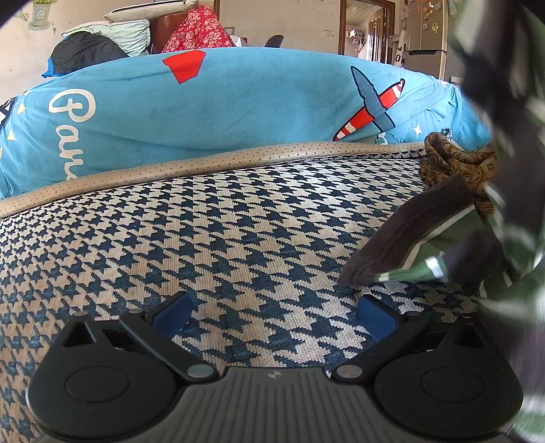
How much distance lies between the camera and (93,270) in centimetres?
16.2

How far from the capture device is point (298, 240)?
0.654ft

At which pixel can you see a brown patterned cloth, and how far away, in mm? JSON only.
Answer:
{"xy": [456, 163], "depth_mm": 282}

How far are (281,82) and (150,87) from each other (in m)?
0.186

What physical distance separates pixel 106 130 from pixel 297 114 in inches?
10.79

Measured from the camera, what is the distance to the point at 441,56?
118.0 centimetres

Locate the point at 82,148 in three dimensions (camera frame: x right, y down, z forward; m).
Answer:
(-0.264, -0.122, 0.261)

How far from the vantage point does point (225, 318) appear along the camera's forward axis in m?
0.144

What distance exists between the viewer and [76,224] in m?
0.204

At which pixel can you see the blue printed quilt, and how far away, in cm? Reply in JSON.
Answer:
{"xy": [238, 102], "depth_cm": 31.4}

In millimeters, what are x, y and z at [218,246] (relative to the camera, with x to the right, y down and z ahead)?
(-43, 7, 191)

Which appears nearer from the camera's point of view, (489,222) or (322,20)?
(489,222)

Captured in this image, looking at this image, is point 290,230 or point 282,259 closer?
point 282,259

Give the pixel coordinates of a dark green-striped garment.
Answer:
(408, 235)

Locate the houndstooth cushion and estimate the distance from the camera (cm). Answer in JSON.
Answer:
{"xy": [238, 225], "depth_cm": 21.2}

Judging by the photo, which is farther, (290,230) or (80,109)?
(80,109)

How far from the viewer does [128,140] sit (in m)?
0.283

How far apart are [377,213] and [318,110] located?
0.690 feet

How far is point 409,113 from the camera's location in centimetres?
39.7

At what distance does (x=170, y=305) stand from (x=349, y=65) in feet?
1.425

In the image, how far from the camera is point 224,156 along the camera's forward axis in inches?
12.64
